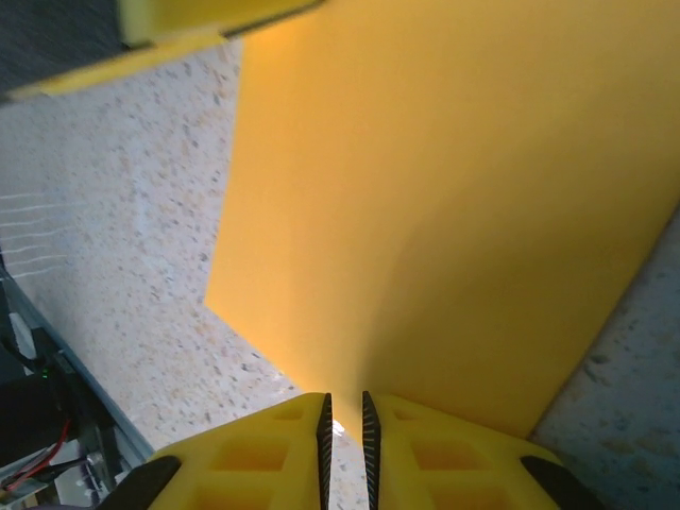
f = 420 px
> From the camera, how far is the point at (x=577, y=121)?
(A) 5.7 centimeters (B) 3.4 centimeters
A
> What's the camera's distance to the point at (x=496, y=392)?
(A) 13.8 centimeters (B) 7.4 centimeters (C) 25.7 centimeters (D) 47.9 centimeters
B
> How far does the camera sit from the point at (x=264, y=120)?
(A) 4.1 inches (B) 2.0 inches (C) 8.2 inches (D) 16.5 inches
A
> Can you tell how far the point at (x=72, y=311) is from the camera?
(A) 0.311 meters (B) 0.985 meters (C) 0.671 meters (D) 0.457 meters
A
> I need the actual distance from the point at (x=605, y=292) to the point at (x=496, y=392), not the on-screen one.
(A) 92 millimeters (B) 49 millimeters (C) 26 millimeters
C
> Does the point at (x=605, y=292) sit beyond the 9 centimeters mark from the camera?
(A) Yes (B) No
B
